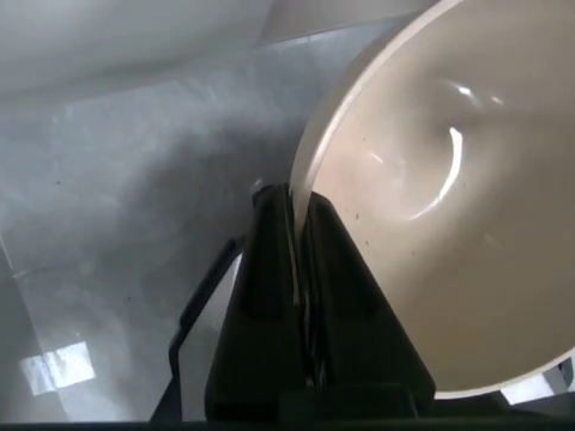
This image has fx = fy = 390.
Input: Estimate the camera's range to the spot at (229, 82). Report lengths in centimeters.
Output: around 62.8 centimeters
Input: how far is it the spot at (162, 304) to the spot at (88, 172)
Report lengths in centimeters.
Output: around 25.0 centimeters
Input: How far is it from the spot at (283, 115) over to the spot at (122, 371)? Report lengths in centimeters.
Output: around 52.2 centimeters
